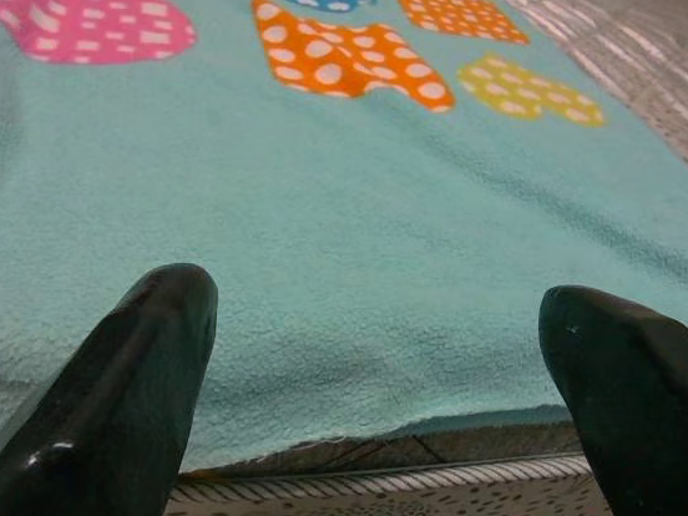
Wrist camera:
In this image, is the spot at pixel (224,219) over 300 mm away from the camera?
No.
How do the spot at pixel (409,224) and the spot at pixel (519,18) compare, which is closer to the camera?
spot at pixel (409,224)
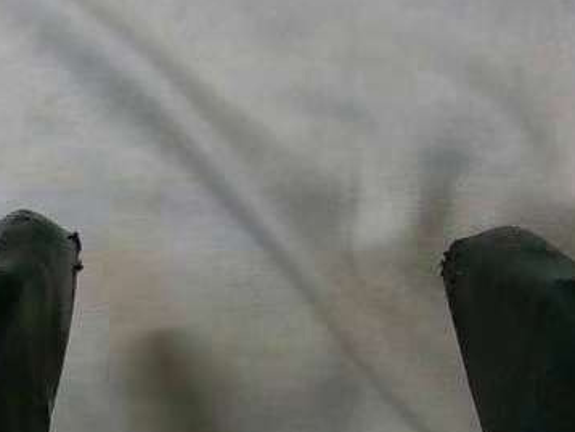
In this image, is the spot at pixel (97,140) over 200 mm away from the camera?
No.
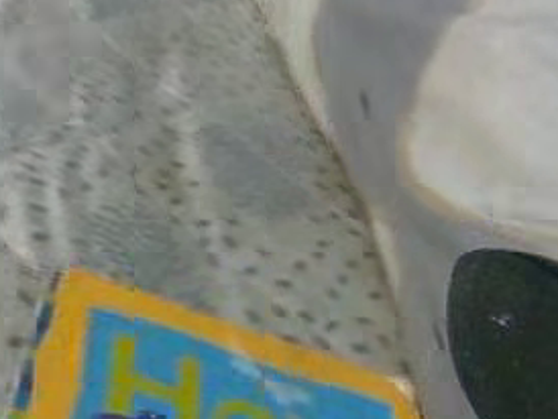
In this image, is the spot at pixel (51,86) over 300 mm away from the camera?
Yes.
